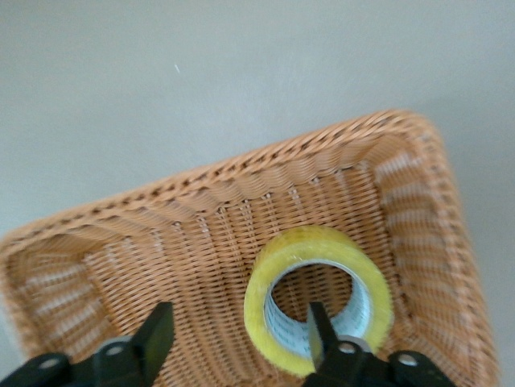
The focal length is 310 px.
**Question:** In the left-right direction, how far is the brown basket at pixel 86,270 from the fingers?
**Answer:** Left 15.0 cm.

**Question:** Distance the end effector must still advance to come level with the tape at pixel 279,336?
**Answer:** 8.1 cm.

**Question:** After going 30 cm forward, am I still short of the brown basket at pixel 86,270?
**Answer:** Nope.

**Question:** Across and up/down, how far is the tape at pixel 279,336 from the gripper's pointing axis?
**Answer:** Right 2.6 cm, down 5.7 cm.

